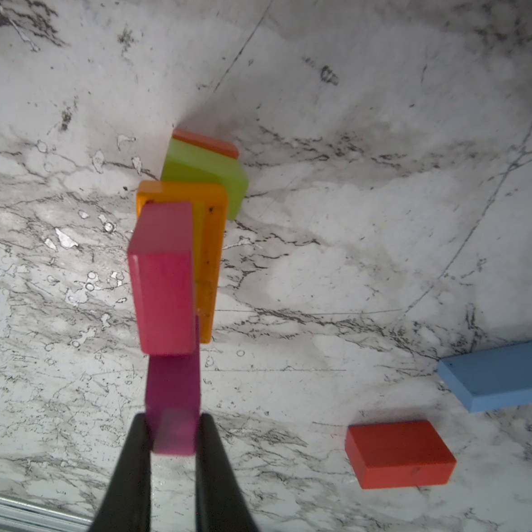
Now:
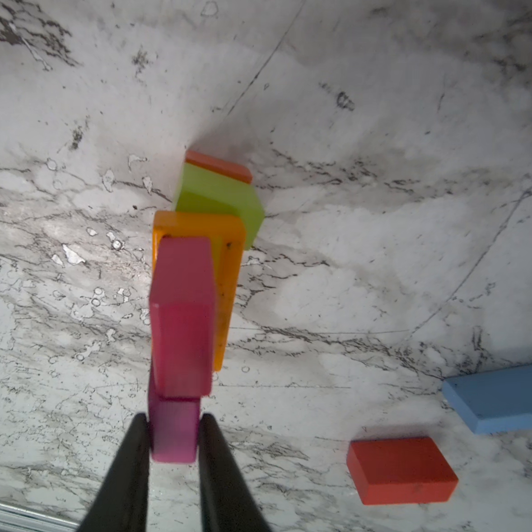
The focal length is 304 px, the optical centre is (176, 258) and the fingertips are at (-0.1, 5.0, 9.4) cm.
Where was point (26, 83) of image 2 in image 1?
[14, 64]
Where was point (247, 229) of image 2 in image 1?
[230, 196]
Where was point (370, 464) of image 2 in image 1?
[368, 448]
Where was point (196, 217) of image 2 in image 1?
[179, 185]
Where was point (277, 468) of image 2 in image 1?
[276, 456]
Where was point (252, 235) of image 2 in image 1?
[235, 203]
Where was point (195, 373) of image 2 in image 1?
[179, 330]
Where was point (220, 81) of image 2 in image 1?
[205, 58]
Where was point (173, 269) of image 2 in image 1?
[152, 227]
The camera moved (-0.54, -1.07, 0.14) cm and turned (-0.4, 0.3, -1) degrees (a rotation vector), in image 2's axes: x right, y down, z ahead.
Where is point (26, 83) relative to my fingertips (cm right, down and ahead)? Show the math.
Match in image 1: (14, 64)
Lens distortion: small
Without the rotation = (14, 64) rotated by (0.4, -0.3, 1) degrees = (15, 58)
Parallax in y = 58 - 83 = -25 px
Pixels from centre = 58 - 258 = -200 px
Depth = (focal length · move down - pixels from centre · move ahead) / parallax = (304 · (-1.07) - (-200) · 0.14) / (-25) = (-325.28 - (-28)) / (-25) = -297.28 / (-25) = 11.9 cm
Right of the camera ≈ -5.9 cm
Down from the camera ≈ -6.5 cm
From the fingertips = (right, down, depth) - fingertips = (-5.9, -6.5, 11.9) - (-0.1, 5.0, 9.4) = (-5.8, -11.5, 2.5) cm
Between the fingers? no
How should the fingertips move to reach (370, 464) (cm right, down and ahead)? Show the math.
Match in image 1: (368, 448)
Lens distortion: small
Without the rotation = (368, 448) rotated by (0.4, -0.3, 1) degrees = (362, 448)
Parallax in y = 448 - 464 = -16 px
Pixels from centre = 448 - 258 = 190 px
Depth = (focal length · move down - pixels from centre · move ahead) / parallax = (304 · (-1.07) - 190 · 0.14) / (-16) = (-325.28 - 26.6) / (-16) = -351.88 / (-16) = 22.0 cm
Right of the camera ≈ 14.2 cm
Down from the camera ≈ 14.0 cm
From the fingertips = (right, down, depth) - fingertips = (14.2, 14.0, 22.0) - (-0.1, 5.0, 9.4) = (14.3, 9.0, 12.6) cm
Between the fingers? no
